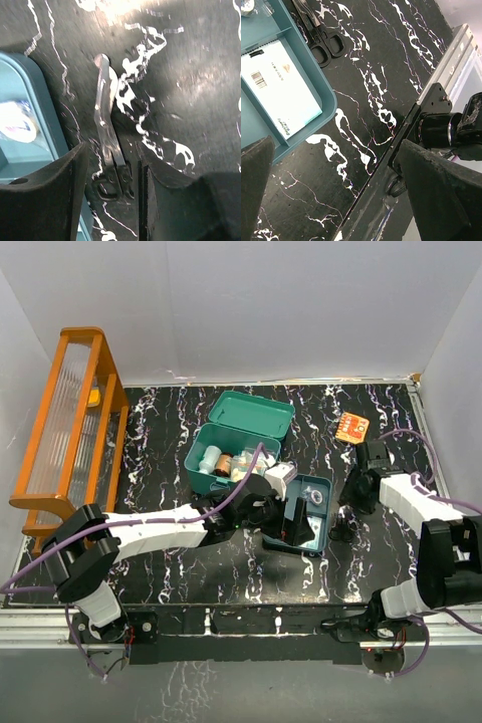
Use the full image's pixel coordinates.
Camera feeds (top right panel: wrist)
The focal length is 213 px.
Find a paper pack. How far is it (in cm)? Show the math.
Pixel: (279, 85)
Endpoints: (255, 49), (304, 126)
Size in the image = √((304 - 255)² + (126 - 49)²) = 91 px
Real size ≈ 9.8 cm
Depth = focal length × real size / size in the image = 213 × 9.8 / 91 = 22.9 cm
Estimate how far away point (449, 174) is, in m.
0.084
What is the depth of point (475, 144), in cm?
27.0
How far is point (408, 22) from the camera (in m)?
0.376
